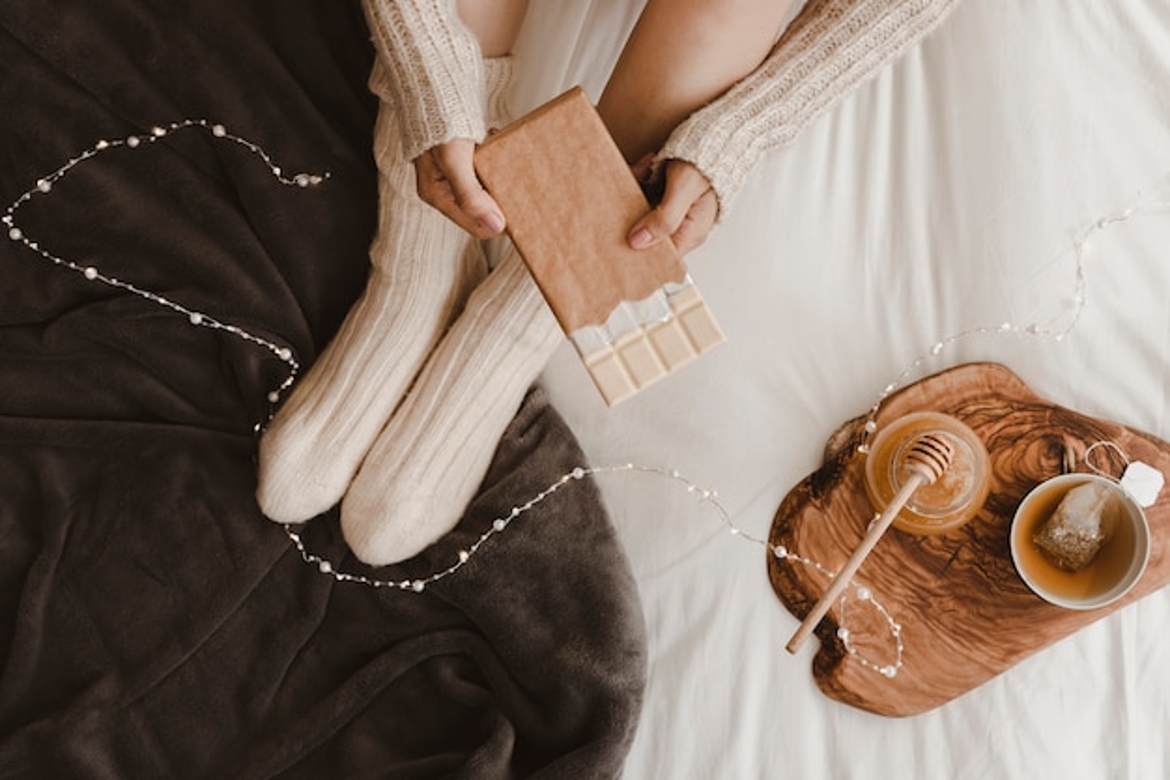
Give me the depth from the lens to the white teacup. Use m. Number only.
0.895
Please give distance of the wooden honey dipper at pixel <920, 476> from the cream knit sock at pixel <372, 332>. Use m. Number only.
0.371
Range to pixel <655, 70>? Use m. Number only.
0.882
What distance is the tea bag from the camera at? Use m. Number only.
0.889
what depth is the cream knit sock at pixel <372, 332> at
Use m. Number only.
0.988
